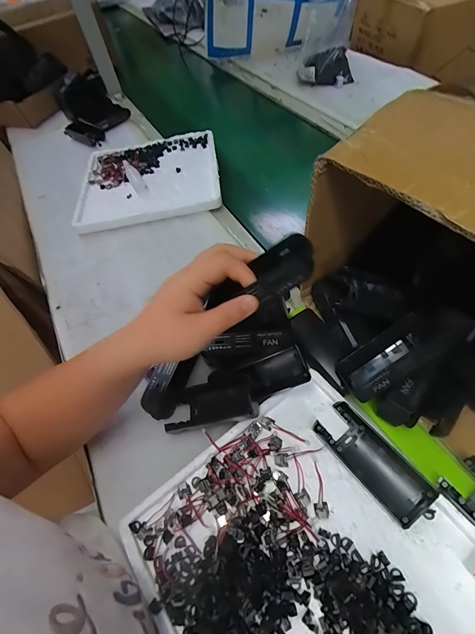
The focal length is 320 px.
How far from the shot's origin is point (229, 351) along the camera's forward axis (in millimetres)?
368

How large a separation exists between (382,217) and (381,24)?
3.625 ft

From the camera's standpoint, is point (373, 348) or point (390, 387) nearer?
point (390, 387)

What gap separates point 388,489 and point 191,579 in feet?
0.636

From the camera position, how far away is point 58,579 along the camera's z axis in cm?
19.6

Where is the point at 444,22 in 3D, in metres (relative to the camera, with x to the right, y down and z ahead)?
(0.619, -0.878, 0.951)

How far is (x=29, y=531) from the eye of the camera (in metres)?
0.216

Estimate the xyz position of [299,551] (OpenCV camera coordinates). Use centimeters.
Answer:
(5.4, 20.4, 27.7)

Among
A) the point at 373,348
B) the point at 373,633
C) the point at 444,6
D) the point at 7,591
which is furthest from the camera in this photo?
the point at 444,6

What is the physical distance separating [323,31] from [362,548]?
3.225 feet

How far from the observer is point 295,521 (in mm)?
290

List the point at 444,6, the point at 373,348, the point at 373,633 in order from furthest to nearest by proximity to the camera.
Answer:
the point at 444,6 → the point at 373,348 → the point at 373,633

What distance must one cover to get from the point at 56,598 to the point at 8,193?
75.2 cm

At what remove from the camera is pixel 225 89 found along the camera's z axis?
1.045 m

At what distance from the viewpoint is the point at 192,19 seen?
1.050 metres

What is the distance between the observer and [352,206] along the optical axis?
1.106ft

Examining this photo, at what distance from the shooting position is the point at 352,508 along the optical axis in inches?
11.48

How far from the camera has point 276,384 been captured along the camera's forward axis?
0.362 metres

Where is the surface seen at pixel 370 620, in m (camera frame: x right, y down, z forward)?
(0.103, 0.234, 0.246)

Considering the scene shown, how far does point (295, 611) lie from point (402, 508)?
0.404 feet

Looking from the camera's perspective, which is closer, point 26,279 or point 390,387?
point 390,387

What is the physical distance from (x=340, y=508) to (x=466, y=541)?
100 mm

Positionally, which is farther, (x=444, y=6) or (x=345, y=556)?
(x=444, y=6)
